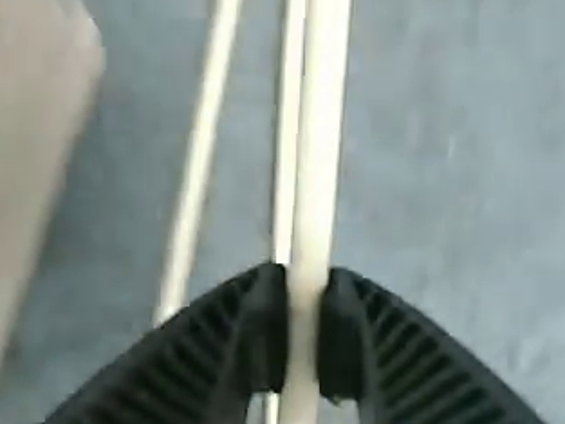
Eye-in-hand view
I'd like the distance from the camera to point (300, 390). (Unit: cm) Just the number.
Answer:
12.7
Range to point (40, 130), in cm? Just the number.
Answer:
23.2
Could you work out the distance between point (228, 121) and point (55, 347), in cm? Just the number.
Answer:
8.0
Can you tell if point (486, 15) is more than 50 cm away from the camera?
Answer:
No
